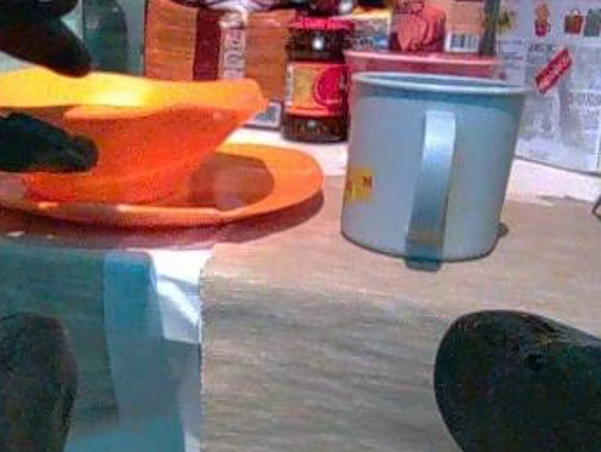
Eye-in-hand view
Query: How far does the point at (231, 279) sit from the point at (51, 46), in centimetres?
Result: 12.1 centimetres.
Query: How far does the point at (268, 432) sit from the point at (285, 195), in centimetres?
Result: 13.3 centimetres.
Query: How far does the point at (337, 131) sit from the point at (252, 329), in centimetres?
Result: 38.2 centimetres.
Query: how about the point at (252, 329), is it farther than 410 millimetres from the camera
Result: No.
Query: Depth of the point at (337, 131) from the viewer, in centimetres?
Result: 65.0 centimetres.
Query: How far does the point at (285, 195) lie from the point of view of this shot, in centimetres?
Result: 38.2 centimetres.
